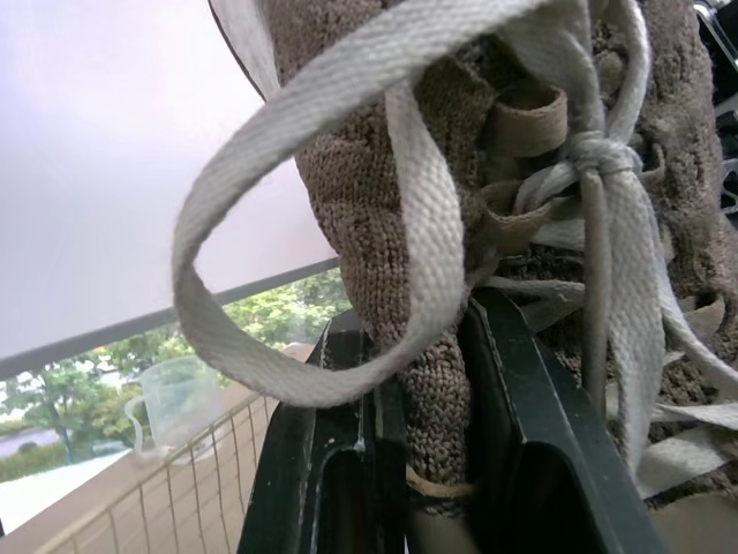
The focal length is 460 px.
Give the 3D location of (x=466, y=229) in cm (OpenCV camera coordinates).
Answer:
(1.6, -0.8, 7.5)

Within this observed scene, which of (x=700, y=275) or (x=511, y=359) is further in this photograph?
(x=700, y=275)

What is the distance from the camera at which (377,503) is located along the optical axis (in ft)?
0.20

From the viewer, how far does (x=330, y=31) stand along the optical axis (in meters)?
0.07

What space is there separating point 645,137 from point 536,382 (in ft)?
0.20

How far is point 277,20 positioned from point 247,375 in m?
0.06

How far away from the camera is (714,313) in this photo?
0.10m

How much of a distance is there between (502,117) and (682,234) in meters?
0.06

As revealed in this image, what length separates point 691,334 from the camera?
82 millimetres

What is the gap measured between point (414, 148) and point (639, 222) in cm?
3.9

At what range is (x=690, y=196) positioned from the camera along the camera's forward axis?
94 millimetres

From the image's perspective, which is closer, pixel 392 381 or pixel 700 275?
pixel 392 381

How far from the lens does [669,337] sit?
0.08 metres

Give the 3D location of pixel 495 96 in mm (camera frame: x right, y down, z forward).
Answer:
(19, -28, 70)

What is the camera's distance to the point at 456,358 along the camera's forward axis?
0.224 feet

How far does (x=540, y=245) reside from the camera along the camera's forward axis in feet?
0.27

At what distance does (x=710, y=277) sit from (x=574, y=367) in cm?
4.2

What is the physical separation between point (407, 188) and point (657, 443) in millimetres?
72

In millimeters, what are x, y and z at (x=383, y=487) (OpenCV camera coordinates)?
(2, 28, 61)

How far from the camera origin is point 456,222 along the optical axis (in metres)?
0.06
